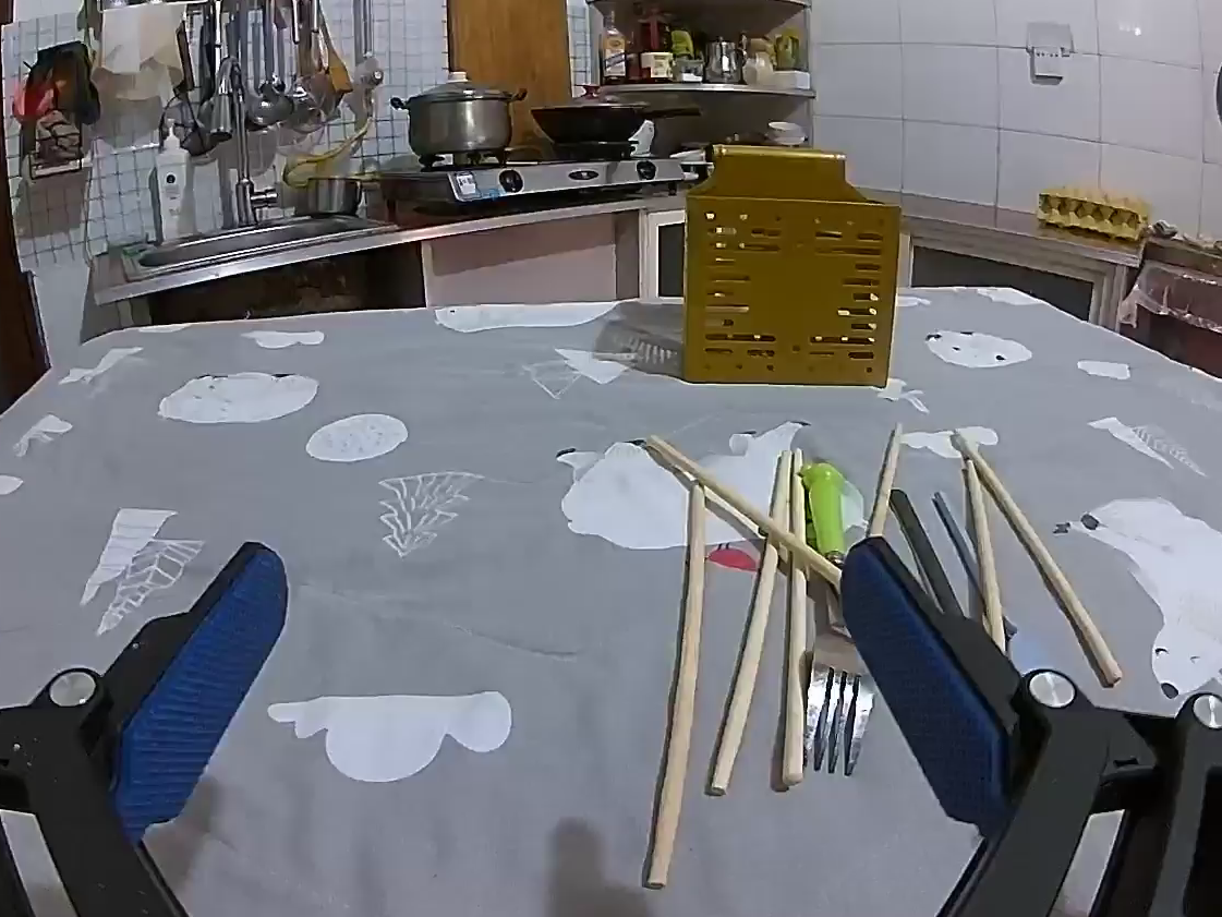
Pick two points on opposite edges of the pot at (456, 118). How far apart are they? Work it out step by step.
Actual span ≈ 24.5 cm
Edges: (407, 127), (512, 119)
Span in the image = sqrt((512 - 407)^2 + (127 - 119)^2) = 105 px
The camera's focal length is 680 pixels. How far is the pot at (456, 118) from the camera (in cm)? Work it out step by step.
Depth = focal length * actual span / span in the image = 680 * 24.5 / 105 = 158.7 cm
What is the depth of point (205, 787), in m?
0.155
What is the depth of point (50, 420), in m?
0.389
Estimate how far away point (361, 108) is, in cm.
162.9
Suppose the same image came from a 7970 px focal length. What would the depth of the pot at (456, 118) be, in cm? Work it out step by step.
Depth = focal length * actual span / span in the image = 7970 * 24.5 / 105 = 1859.7 cm
